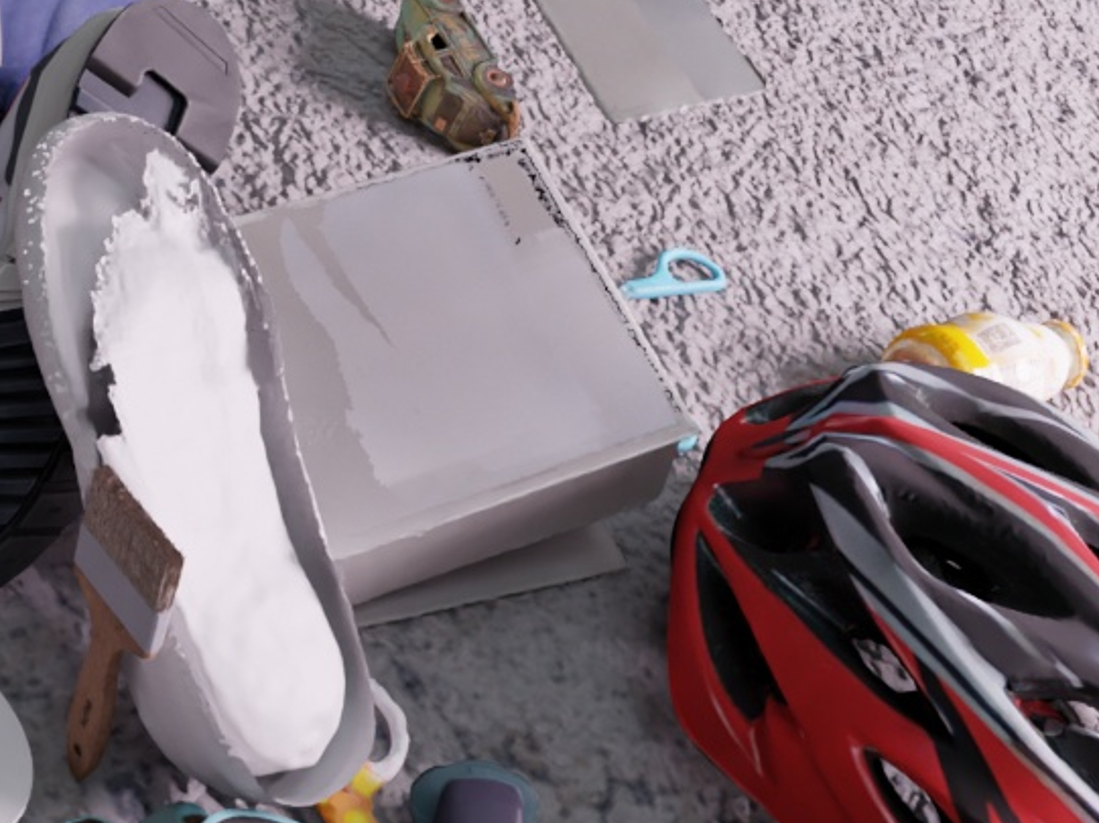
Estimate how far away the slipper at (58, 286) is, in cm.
65.1
